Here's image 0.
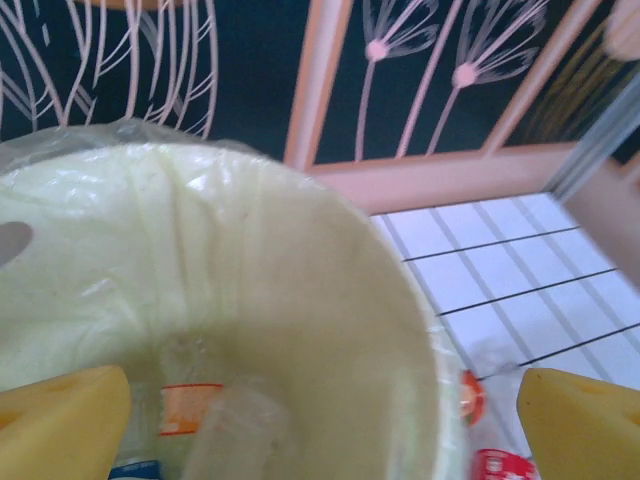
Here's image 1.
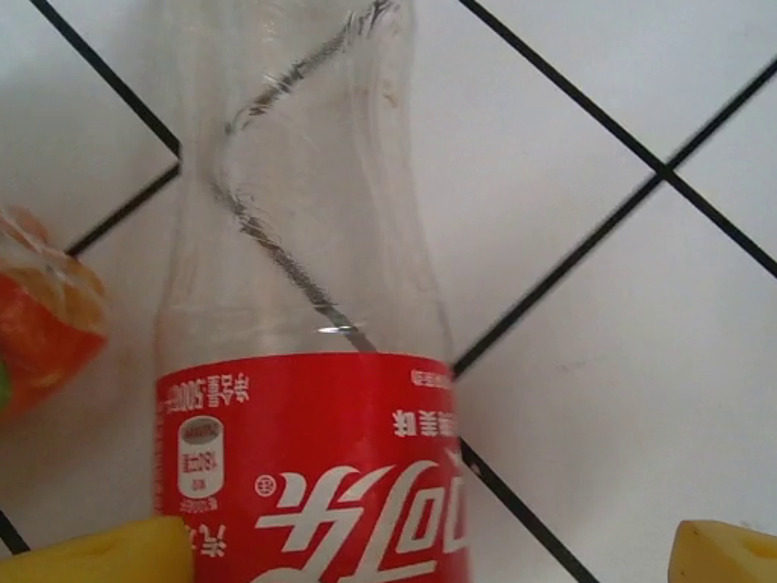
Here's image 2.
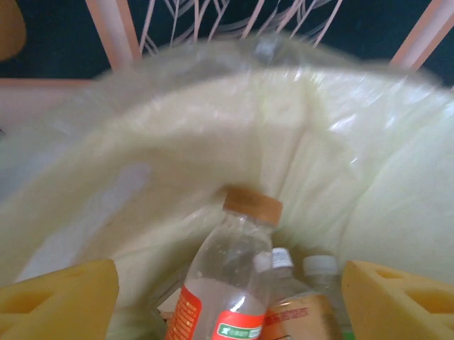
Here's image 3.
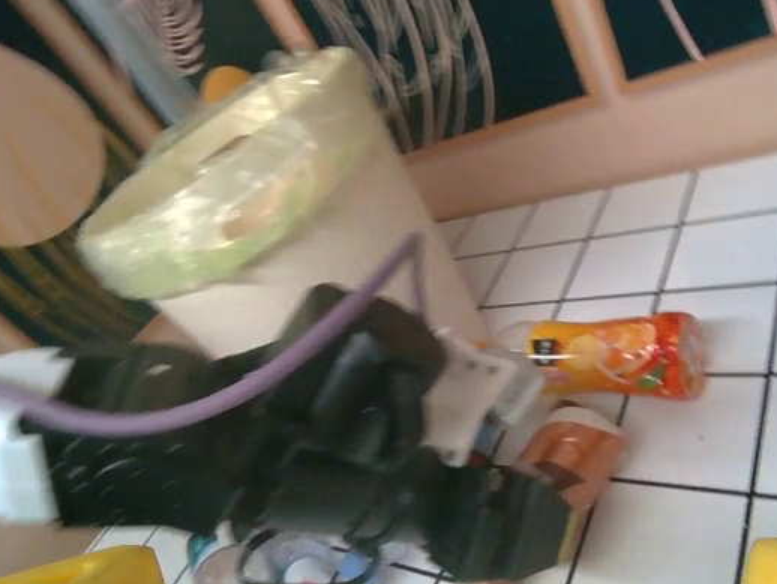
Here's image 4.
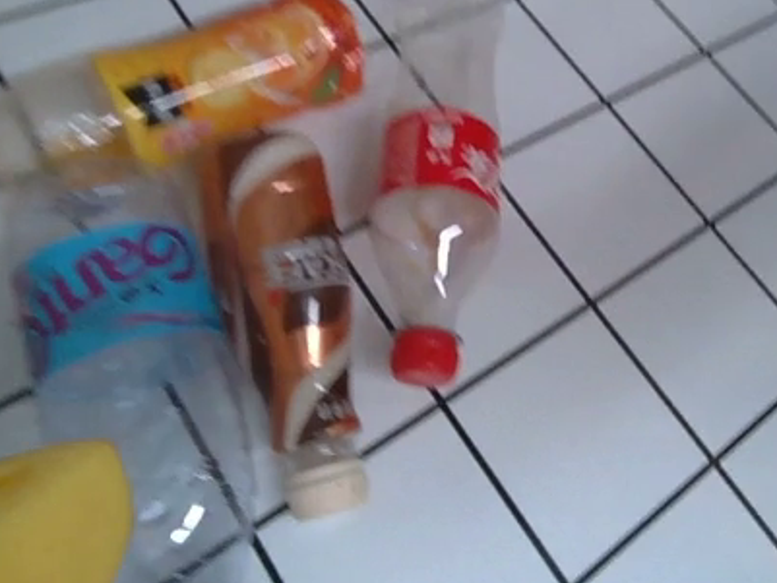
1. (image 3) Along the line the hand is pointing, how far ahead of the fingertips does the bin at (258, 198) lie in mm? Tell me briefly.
About 323 mm, forward only.
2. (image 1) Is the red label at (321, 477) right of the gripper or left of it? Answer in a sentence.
It's left for the red label at (321, 477).
